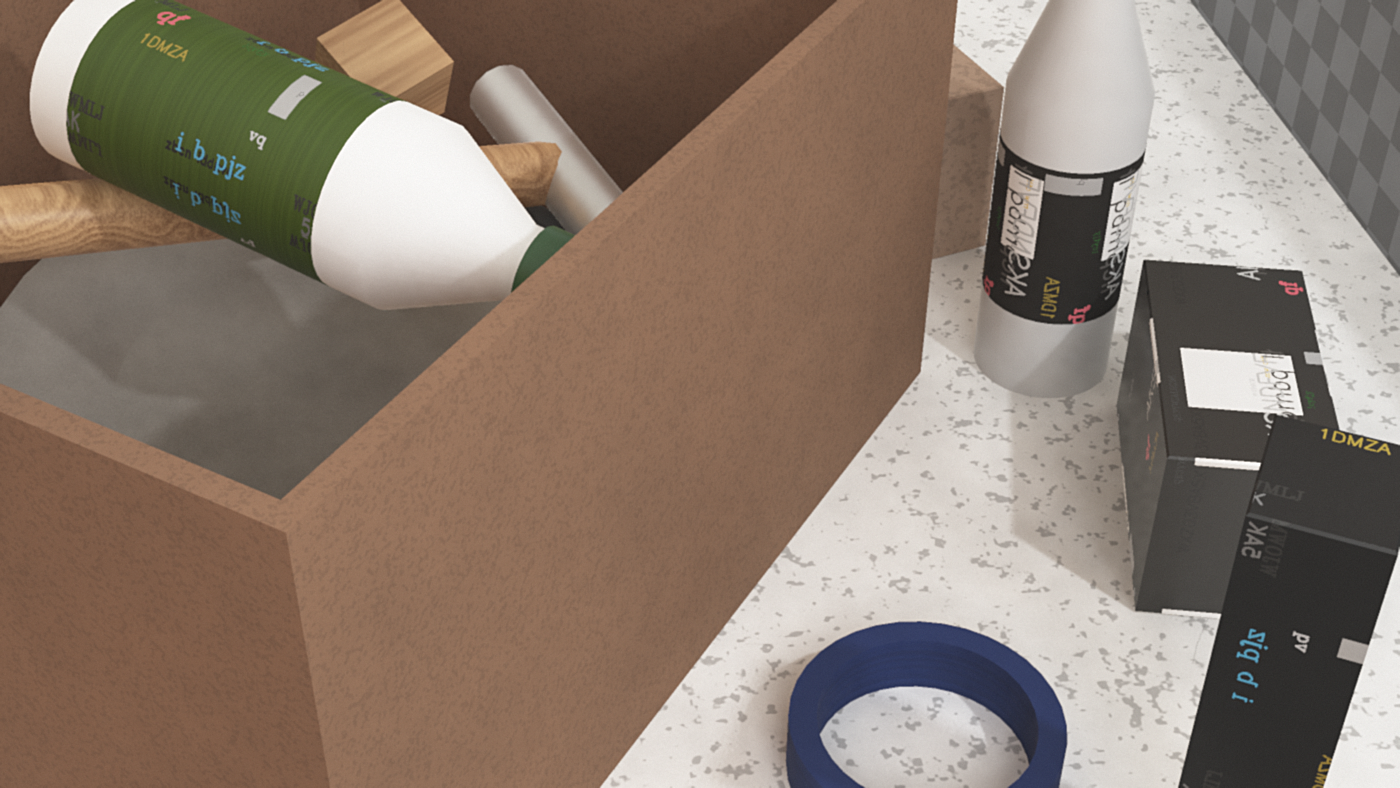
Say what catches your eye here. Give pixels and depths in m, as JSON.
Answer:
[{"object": "bottle", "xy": [282, 156], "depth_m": 0.582}]

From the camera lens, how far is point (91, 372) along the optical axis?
676 millimetres

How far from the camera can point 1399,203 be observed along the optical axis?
901mm

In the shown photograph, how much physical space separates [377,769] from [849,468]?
1.077ft

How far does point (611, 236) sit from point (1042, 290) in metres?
0.314

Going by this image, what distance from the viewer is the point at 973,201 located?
0.903m

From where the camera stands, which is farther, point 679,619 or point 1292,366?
point 1292,366

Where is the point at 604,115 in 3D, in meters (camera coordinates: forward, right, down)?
(0.844, -0.043, -0.124)

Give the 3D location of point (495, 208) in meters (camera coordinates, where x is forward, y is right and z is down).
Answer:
(0.584, -0.063, -0.057)

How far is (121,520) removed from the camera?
467mm

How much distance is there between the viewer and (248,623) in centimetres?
46.4

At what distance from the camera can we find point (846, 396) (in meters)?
0.763

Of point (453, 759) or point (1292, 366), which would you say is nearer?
point (453, 759)

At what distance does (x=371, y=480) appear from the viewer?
45.9 centimetres

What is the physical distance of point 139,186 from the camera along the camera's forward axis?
2.010ft

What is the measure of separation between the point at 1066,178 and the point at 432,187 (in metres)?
0.295

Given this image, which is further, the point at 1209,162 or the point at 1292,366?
the point at 1209,162

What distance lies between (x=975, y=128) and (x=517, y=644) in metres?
0.414
